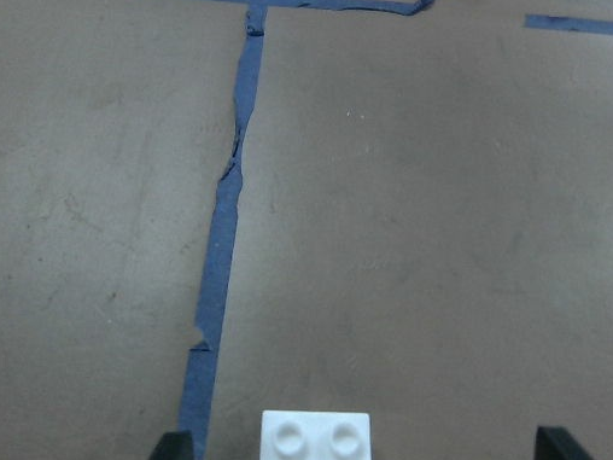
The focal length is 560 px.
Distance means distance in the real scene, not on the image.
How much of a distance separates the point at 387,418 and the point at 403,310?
39 millimetres

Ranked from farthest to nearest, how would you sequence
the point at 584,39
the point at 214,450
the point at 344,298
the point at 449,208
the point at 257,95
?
the point at 584,39 → the point at 257,95 → the point at 449,208 → the point at 344,298 → the point at 214,450

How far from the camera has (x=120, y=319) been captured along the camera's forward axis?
19.7 cm

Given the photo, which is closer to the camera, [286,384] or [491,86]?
[286,384]

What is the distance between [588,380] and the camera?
0.631ft

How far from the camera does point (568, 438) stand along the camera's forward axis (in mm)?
135

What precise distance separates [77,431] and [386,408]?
0.10 m

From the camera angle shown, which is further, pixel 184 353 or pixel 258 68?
pixel 258 68

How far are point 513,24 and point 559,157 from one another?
83mm

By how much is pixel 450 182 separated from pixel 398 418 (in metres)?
0.10

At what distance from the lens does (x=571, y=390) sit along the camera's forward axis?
19.0 cm

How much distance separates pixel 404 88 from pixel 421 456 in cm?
15.9

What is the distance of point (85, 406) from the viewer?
0.596 ft

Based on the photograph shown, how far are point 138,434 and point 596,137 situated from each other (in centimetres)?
22.3

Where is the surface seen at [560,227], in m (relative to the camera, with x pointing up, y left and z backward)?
(0.001, -0.102, -0.223)

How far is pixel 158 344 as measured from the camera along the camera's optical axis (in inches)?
7.58

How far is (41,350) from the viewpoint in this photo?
0.19 m

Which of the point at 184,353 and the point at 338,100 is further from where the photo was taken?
the point at 338,100

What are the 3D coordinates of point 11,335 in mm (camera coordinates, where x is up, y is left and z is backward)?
(-36, 100, -192)

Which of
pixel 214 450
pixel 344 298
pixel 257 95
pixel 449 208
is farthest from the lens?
pixel 257 95

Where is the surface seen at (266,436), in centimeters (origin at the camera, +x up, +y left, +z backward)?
(-5.9, 1.2, -15.9)

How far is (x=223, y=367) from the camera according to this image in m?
0.19

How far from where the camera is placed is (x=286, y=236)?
216mm
